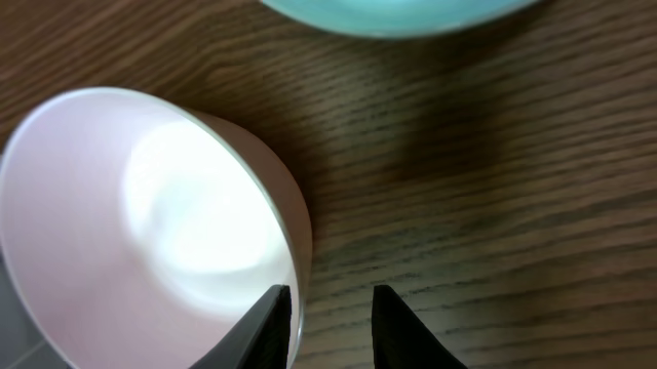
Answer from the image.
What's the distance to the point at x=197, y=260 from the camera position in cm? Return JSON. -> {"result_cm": 15.8}
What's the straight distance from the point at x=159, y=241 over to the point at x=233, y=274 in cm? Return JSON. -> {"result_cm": 4.0}
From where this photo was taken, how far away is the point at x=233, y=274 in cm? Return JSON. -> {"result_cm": 15.5}
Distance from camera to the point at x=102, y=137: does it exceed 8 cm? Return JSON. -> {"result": true}
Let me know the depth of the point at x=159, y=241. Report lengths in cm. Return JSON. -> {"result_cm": 15.9}
